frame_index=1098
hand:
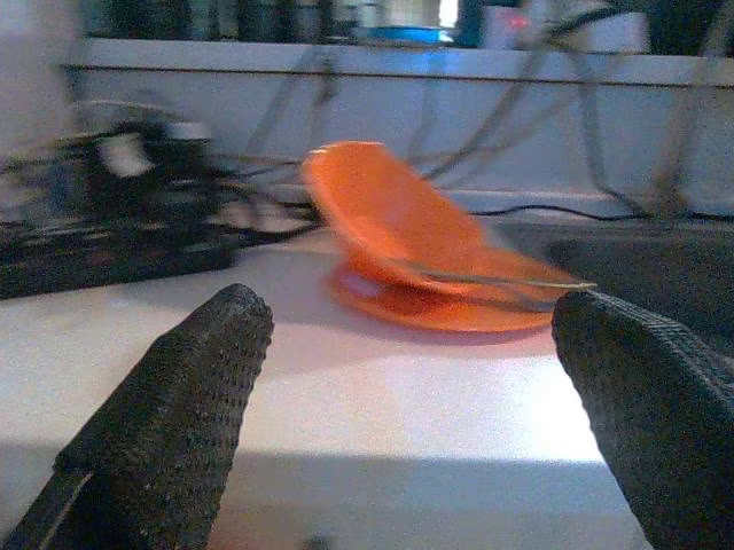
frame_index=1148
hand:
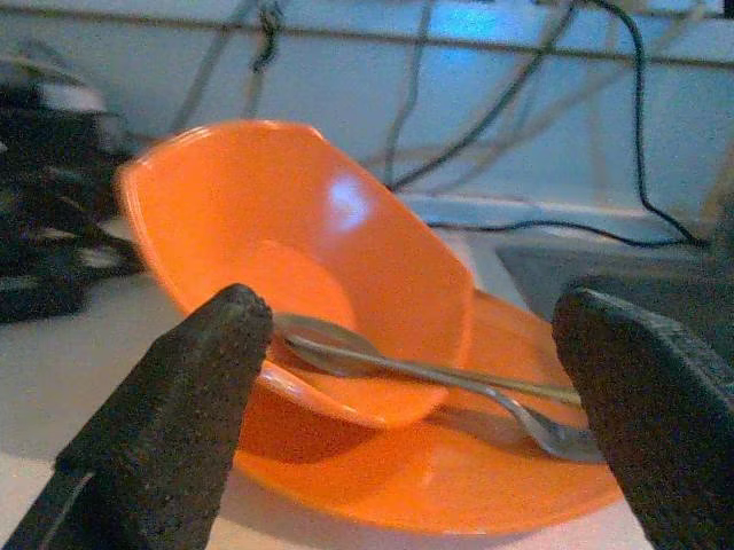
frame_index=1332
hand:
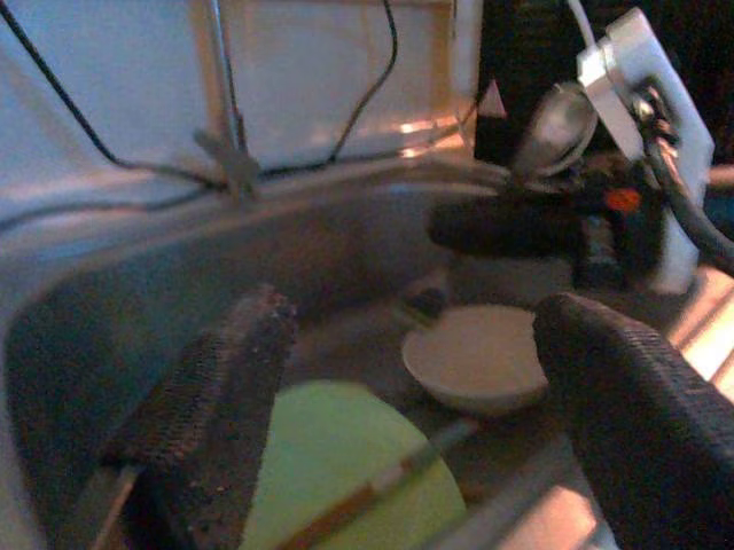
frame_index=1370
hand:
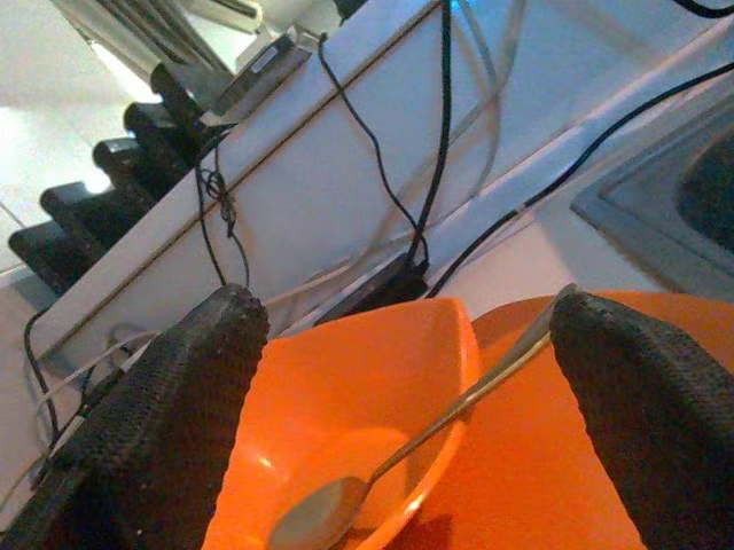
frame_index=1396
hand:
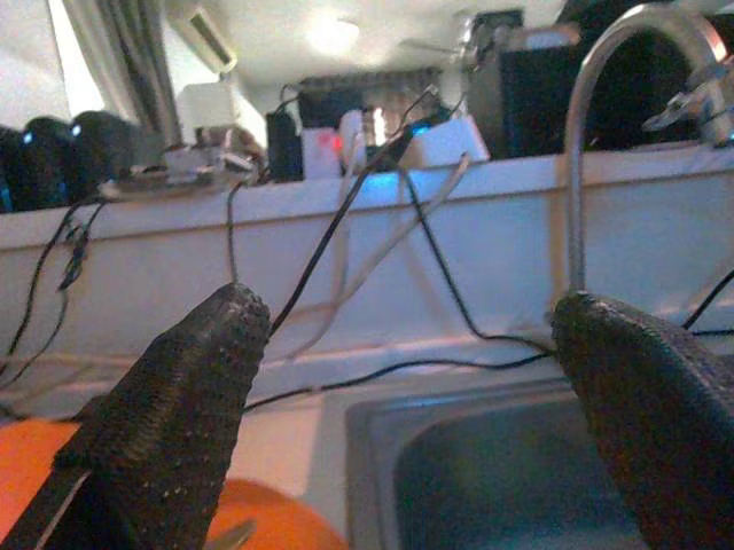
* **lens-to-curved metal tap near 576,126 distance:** 457 millimeters
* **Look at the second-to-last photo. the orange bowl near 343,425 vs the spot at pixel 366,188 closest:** the orange bowl near 343,425
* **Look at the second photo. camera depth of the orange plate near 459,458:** 201 millimeters
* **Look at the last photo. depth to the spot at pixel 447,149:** 476 millimeters
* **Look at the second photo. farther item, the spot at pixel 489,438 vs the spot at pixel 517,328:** the spot at pixel 517,328
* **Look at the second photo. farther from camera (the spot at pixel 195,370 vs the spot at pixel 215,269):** the spot at pixel 215,269
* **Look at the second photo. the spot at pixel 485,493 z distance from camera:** 183 millimeters
